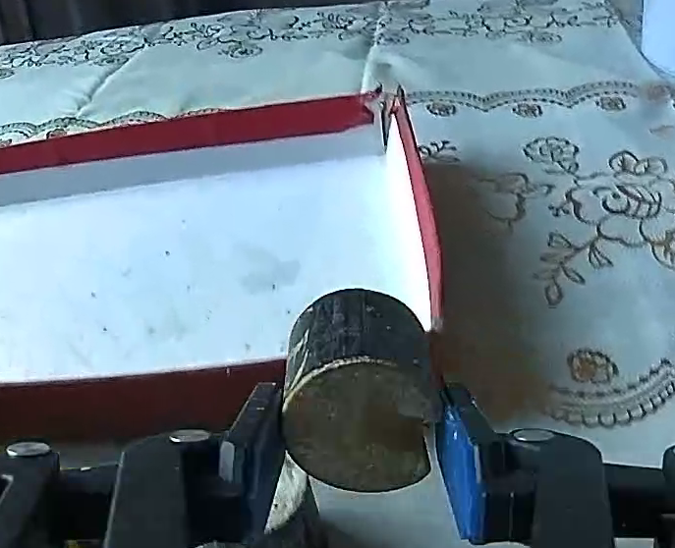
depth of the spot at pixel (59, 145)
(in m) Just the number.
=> 0.372
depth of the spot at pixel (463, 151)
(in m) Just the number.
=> 0.385
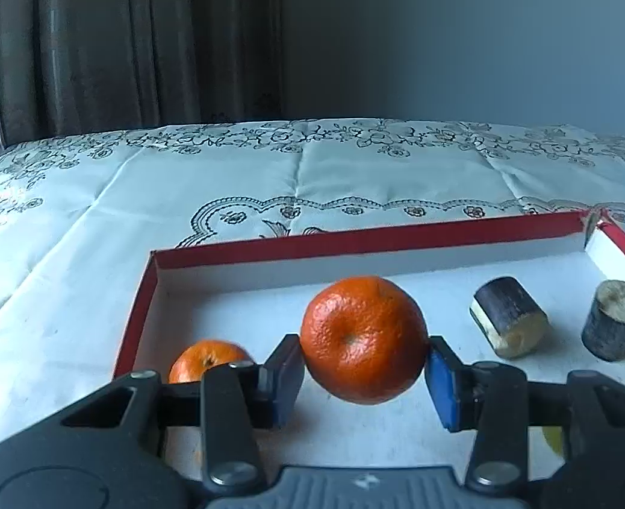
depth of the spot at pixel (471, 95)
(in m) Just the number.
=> 1.048
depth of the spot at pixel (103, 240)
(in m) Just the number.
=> 0.341
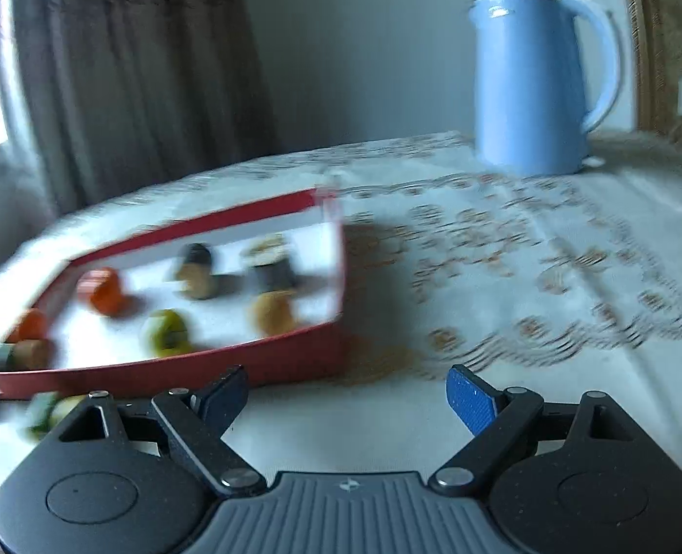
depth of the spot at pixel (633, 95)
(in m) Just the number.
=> 0.553
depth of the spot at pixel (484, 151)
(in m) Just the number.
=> 0.425
